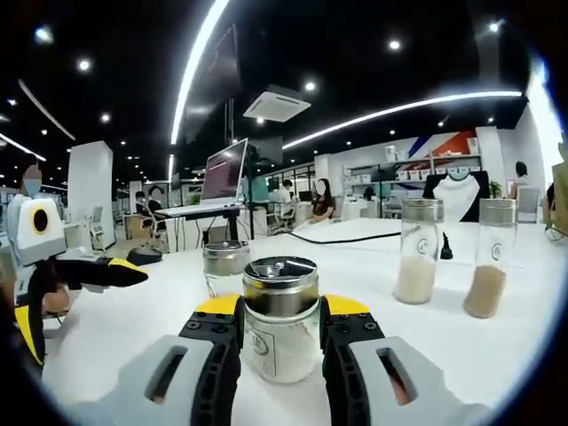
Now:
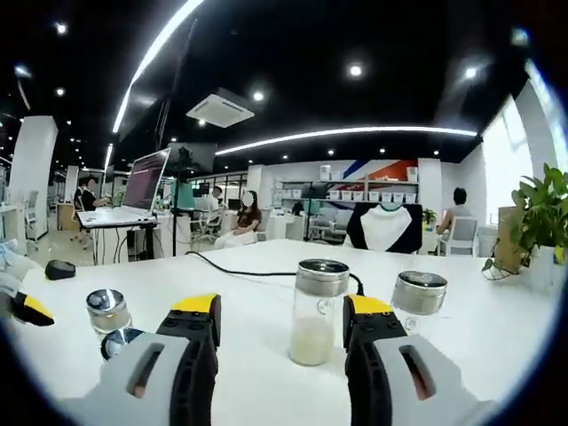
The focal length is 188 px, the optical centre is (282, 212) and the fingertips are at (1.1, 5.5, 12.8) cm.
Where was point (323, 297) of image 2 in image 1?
[424, 228]
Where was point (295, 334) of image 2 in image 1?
[403, 270]
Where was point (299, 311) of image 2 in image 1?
[403, 252]
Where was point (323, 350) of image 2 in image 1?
[428, 285]
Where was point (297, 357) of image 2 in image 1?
[405, 296]
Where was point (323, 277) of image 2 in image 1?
[422, 203]
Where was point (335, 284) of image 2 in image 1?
[433, 209]
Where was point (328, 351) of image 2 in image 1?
[431, 290]
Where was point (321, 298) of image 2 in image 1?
[422, 234]
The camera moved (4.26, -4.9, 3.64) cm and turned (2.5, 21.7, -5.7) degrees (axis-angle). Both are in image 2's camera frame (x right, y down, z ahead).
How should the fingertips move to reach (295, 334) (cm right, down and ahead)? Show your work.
Same point in image 1: (403, 270)
Lens distortion: too large to triangulate
Depth ≈ 17.2 cm
Right of the camera ≈ 1.5 cm
Down from the camera ≈ 13.1 cm
Offset = (right, down, depth) - fingertips = (1.5, 13.1, 17.2) - (1.1, 5.5, 12.8) = (0.4, 7.6, 4.4) cm
If I closed now, would that point be between the fingertips? no
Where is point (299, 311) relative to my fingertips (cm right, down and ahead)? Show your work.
Same point in image 1: (403, 252)
Lens distortion: too large to triangulate
Depth ≈ 17.0 cm
Right of the camera ≈ 1.7 cm
Down from the camera ≈ 10.0 cm
Offset = (right, down, depth) - fingertips = (1.7, 10.0, 17.0) - (1.1, 5.5, 12.8) = (0.6, 4.5, 4.2) cm
If I closed now, would that point be between the fingertips? no
